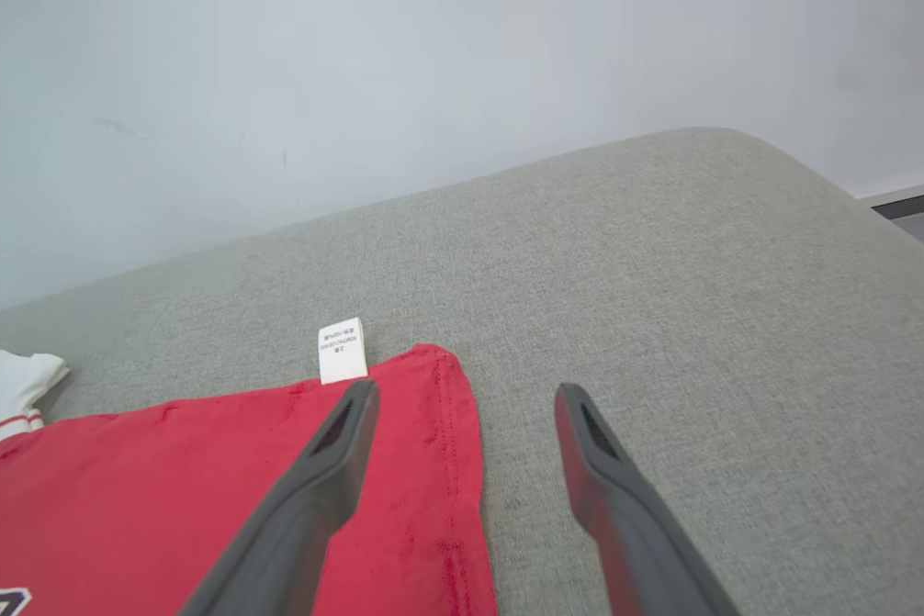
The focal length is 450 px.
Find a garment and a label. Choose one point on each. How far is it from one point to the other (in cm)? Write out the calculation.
Garment: at (159, 476), depth ~ 22.2 cm
Label: at (342, 350), depth ~ 24.0 cm
Offset in the image plane ~ 10.7 cm
Depth offset = 24.0 - 22.2 = 1.8 cm
Distance = sqrt(offset in the image plane**2 + depth offset**2) = sqrt(10.7**2 + 1.8**2) = 10.9 cm
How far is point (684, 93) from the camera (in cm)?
55.3
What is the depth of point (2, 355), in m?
0.302
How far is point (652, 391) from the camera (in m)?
0.212
